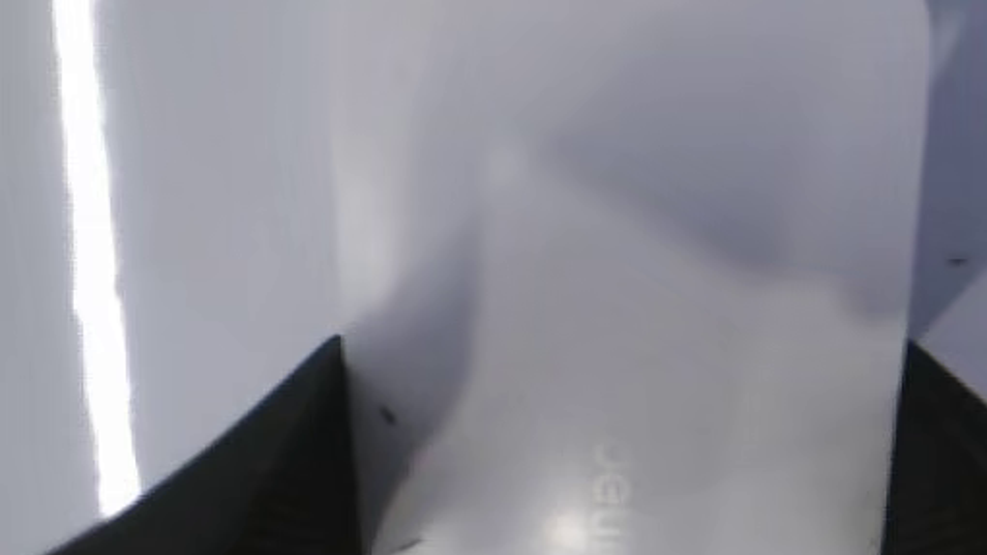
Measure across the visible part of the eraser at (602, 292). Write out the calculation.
Real span ≈ 5.9 cm
Edge pixels: (345, 292), (908, 292)
Span in the image = 908 - 345 = 563 px
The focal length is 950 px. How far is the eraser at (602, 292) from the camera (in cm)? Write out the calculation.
Distance = focal length × real span / span in the image = 950 × 5.9 / 563 = 10.0 cm
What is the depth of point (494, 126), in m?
0.095
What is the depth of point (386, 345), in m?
0.103
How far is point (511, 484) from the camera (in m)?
0.107
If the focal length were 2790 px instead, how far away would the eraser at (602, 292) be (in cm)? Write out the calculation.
Distance = focal length × real span / span in the image = 2790 × 5.9 / 563 = 29.2 cm
